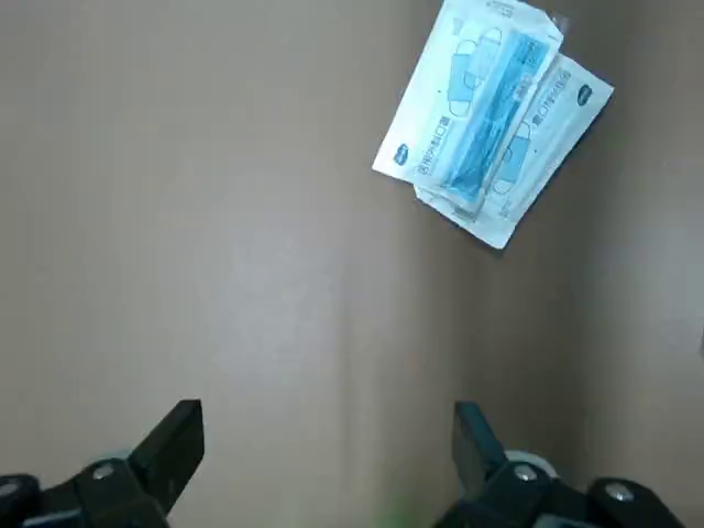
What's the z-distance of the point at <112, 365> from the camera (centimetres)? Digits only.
62.0

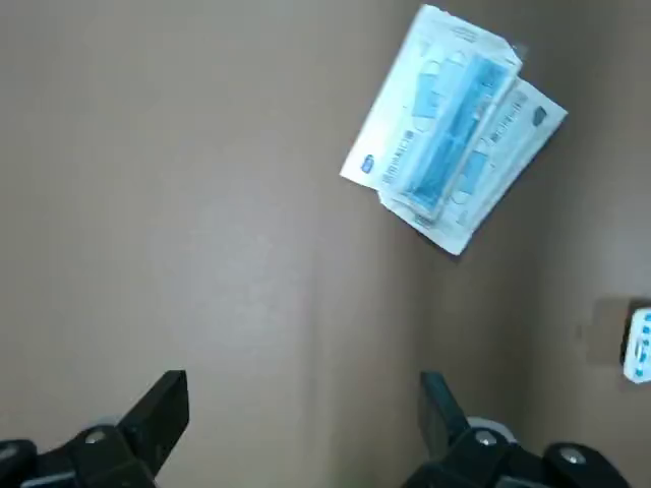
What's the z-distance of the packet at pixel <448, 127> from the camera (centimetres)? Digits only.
52.3

